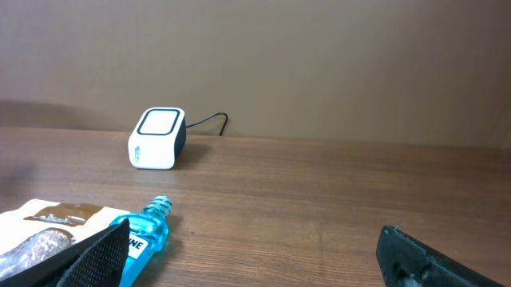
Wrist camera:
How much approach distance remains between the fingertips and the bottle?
0.166 m in the pointing direction.
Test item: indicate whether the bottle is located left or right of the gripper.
Pretty sure it's left.
